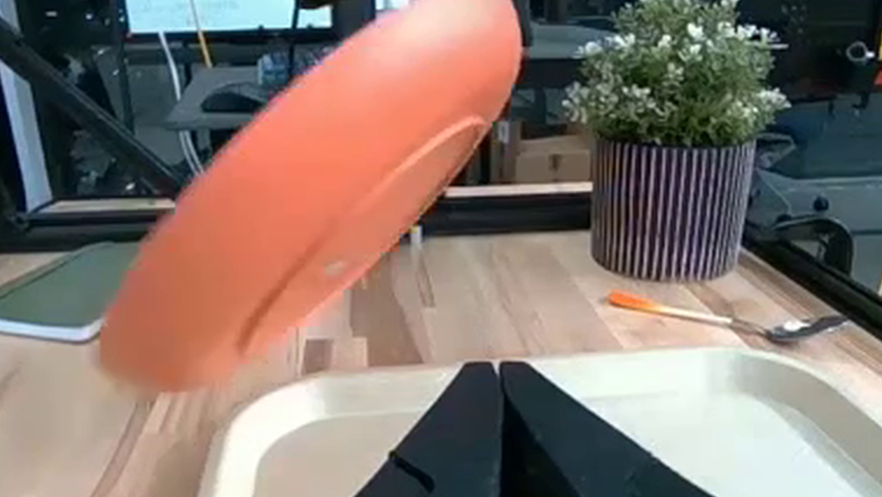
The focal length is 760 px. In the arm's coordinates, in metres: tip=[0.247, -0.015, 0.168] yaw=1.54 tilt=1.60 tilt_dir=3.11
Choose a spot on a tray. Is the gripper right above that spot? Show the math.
Tray: pixel (698, 414)
Spot straight below the gripper: below the picture
Error right in the picture: about 0.158 m
Error up in the picture: about 0.316 m
Picture right, in the arm's axes = (cos(yaw), sin(yaw)) = (cos(1.54), sin(1.54)) = (0.031, 1.000)
Picture up, in the arm's axes = (-sin(yaw), cos(yaw)) = (-1.000, 0.031)
Move = error right * picture right + error up * picture up = 0.158 * (0.031, 1.000) + 0.316 * (-1.000, 0.031) = (-0.311, 0.168) m
Goal = tip + move = (0.247, -0.015) + (-0.311, 0.168) = (-0.064, 0.153) m
Length of the move = sqrt((-0.311)^2 + 0.168^2) = 0.353 m
Lined up (within 0.02 m)? 0.353 >= 0.02, so no
